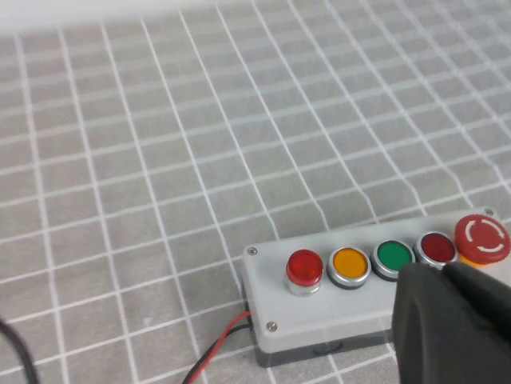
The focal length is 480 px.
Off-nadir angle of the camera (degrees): 36 deg
